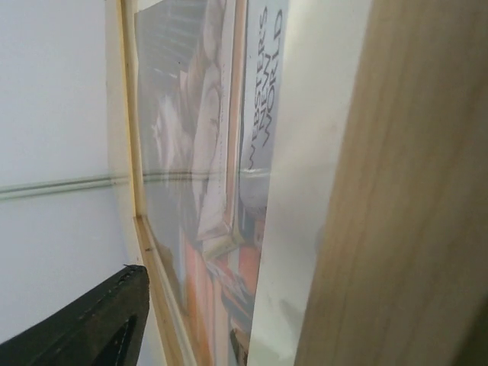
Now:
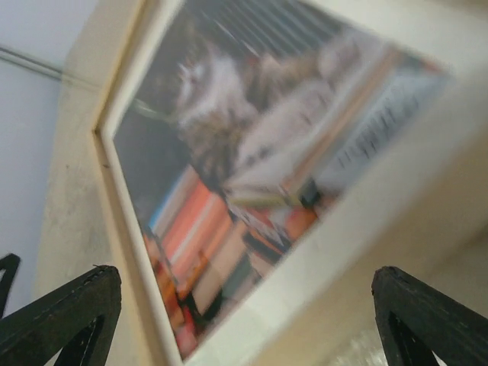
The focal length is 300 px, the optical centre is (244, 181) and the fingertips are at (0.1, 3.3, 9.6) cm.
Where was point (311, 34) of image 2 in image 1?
[193, 20]
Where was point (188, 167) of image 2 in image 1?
[179, 227]
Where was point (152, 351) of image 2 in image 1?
out of view
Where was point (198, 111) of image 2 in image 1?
[169, 164]
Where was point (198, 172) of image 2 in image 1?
[184, 230]
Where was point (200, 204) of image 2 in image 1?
[193, 268]
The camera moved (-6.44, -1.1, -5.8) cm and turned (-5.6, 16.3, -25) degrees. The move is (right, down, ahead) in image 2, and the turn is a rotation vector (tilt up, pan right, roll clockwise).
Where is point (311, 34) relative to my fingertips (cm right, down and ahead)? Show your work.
Match in image 1: (193, 20)
Lens distortion: small
Corrected for the turn = (193, 20) rotated by (5.6, -16.3, 25) degrees = (188, -58)
Parallax in x = 188 − 311 = -123 px
Pixels from centre = 188 − 244 = -56 px
Depth = (focal length × move right − pixels from centre × move ahead) ÷ parallax = (300 × (-6.44) − (-56) × (-5.8)) ÷ (-123) = (-1932 − 324.8) ÷ (-123) = -2256.8 ÷ (-123) = 18.3 cm
Right of the camera = (x − centre x) × depth ÷ focal length = (311 − 244) × 18.3 ÷ 300 = 4.1 cm
Down from the camera = (y − centre y) × depth ÷ focal length = (34 − 181) × 18.3 ÷ 300 = -9.0 cm
Offset = (right, down, depth) − fingertips = (4.1, -9.0, 18.3) − (0.1, 3.3, 9.6) = (4.0, -12.3, 8.7) cm
Between the fingers? no
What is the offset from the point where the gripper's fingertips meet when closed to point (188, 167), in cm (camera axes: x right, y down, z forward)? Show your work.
Match in image 1: (179, 227)
Lens distortion: small
Corrected for the turn = (179, 227) rotated by (5.6, -16.3, 25) degrees = (75, 147)
Parallax in x = 75 − 188 = -113 px
Pixels from centre = 75 − 244 = -169 px
Depth = (focal length × move right − pixels from centre × move ahead) ÷ parallax = (300 × (-6.44) − (-169) × (-5.8)) ÷ (-113) = (-1932 − 980.2) ÷ (-113) = -2912.2 ÷ (-113) = 25.8 cm
Right of the camera = (x − centre x) × depth ÷ focal length = (188 − 244) × 25.8 ÷ 300 = -4.8 cm
Down from the camera = (y − centre y) × depth ÷ focal length = (167 − 181) × 25.8 ÷ 300 = -1.2 cm
Offset = (right, down, depth) − fingertips = (-4.8, -1.2, 25.8) − (0.1, 3.3, 9.6) = (-4.9, -4.5, 16.2) cm
Between the fingers? no
